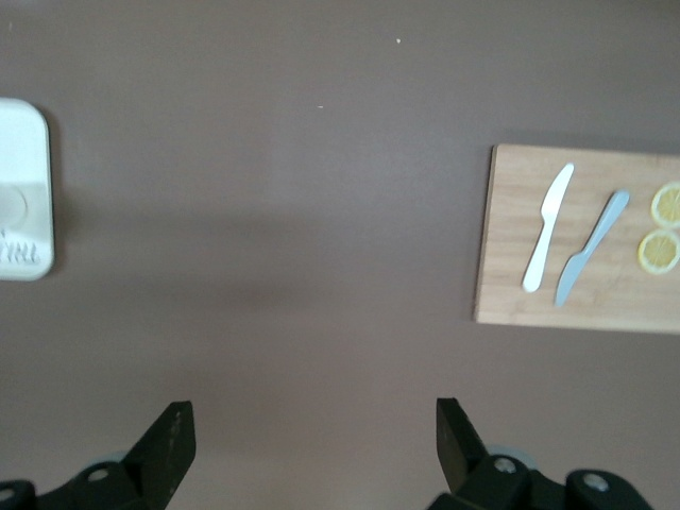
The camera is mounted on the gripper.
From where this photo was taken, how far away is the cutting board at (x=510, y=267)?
21.5 inches
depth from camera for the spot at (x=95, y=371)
22.1 inches
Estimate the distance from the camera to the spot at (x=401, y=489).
23.8 inches
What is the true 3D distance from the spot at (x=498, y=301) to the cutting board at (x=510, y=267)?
1.9 inches
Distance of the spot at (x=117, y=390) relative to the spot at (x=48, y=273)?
7.2 inches
